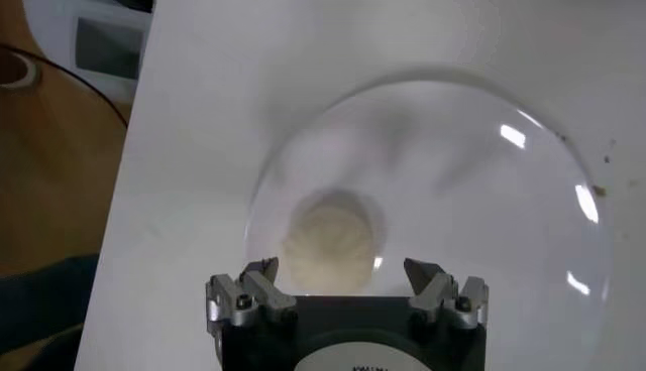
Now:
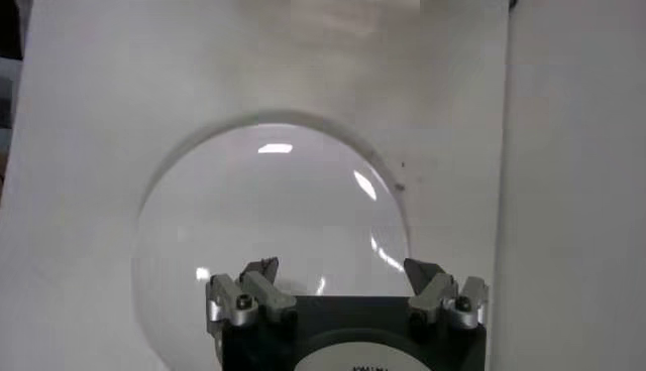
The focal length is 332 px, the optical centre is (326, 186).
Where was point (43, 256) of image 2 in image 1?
[158, 212]
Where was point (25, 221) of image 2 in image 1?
[144, 170]
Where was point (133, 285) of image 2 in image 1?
[246, 263]
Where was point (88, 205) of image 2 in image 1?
[206, 161]
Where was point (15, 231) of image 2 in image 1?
[134, 180]
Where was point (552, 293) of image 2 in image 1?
out of view
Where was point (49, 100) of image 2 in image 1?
[180, 35]
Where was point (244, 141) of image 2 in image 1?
[399, 103]
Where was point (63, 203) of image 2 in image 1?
[181, 155]
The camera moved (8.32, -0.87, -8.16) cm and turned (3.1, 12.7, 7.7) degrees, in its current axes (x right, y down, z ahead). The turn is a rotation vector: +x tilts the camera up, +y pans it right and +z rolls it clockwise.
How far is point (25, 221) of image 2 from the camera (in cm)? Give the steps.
Same point in image 1: (144, 170)
Lens distortion: small
With the camera's turn undone = (144, 170) rotated by (-3.1, -12.7, -7.7) degrees = (34, 221)
Parallax in x = 34 - 25 = 9 px, too small to triangulate
Estimated depth ≈ 35.1 cm
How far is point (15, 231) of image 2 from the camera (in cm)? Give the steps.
Same point in image 1: (134, 180)
Lens distortion: small
With the camera's turn undone = (134, 180) rotated by (-3.1, -12.7, -7.7) degrees = (21, 235)
Parallax in x = 21 - 15 = 6 px, too small to triangulate
Estimated depth ≈ 34.8 cm
